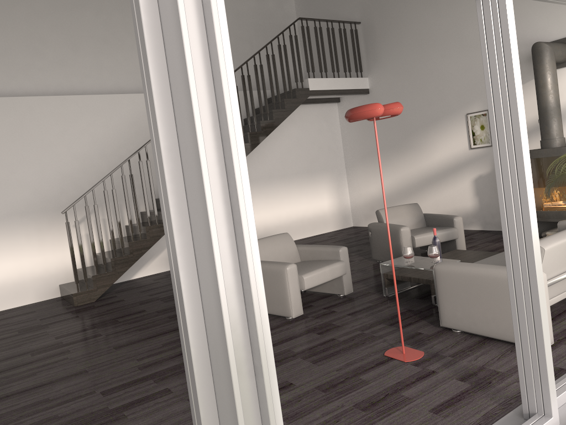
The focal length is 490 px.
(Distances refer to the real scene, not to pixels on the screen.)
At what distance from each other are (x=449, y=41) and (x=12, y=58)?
282 inches

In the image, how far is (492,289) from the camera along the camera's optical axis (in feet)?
11.3

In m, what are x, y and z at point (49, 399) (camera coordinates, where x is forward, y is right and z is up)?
(3.59, -1.71, -1.51)

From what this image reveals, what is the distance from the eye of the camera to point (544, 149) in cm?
633

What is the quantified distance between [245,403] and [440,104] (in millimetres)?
7802

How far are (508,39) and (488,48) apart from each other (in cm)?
10

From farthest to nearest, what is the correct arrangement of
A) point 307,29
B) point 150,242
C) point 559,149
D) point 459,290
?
point 307,29 → point 150,242 → point 559,149 → point 459,290

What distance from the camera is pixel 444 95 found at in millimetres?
8295

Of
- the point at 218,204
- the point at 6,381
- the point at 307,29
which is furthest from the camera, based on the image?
the point at 307,29

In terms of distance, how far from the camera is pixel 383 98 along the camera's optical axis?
371 inches

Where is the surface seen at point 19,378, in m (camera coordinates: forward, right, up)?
(4.12, -2.22, -1.55)

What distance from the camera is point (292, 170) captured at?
9.81m

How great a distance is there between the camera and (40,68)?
8.22 meters

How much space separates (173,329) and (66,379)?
1.16 meters

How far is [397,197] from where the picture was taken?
9485mm

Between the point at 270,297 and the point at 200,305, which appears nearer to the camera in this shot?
the point at 200,305

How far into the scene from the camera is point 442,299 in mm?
3827

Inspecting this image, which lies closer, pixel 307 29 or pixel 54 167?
pixel 54 167

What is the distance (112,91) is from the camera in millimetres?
8869

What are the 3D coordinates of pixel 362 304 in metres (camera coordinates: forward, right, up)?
(4.86, 0.79, -1.10)

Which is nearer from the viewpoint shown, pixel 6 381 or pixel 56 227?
pixel 6 381

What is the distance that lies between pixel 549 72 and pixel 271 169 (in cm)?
500

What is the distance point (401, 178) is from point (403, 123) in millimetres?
1039
